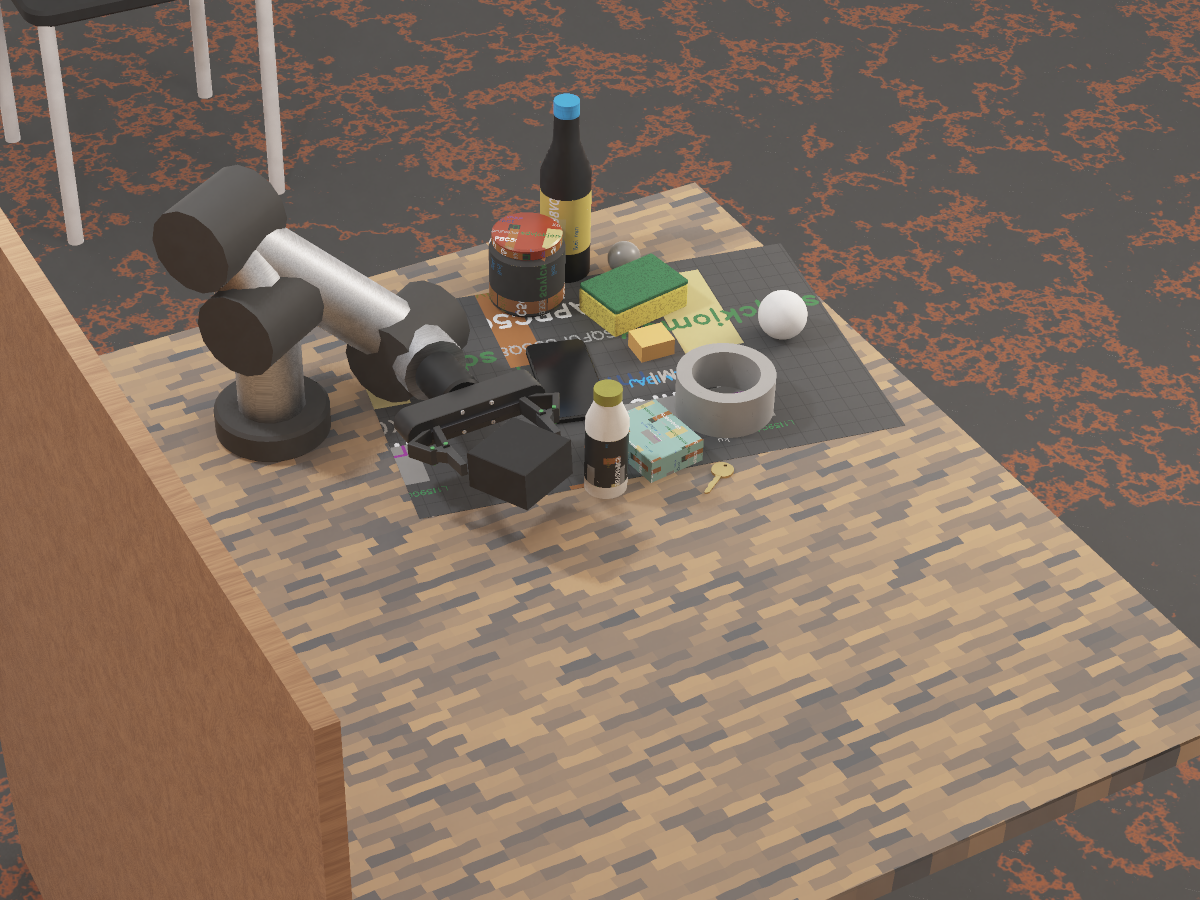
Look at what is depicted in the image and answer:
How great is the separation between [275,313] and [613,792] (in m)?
0.629

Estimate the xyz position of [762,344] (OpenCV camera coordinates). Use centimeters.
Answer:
(18.6, -12.1, 274.5)

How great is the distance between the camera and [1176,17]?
4953 millimetres

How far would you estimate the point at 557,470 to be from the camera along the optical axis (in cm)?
241.8

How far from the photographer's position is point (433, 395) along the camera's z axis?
252.5 centimetres

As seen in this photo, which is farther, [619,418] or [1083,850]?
[1083,850]

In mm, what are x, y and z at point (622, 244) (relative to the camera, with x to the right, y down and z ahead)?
(27, -243, 2829)

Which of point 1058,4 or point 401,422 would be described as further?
point 1058,4

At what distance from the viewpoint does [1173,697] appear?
2309mm

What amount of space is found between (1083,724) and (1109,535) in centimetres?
142.3

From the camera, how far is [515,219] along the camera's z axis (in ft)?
9.074

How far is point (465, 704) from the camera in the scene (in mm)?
2282

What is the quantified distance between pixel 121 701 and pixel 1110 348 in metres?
2.285

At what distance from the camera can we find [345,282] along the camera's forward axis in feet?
8.294

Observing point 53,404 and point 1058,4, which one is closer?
point 53,404

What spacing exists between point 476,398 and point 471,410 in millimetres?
15

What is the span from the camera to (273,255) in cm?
247.2
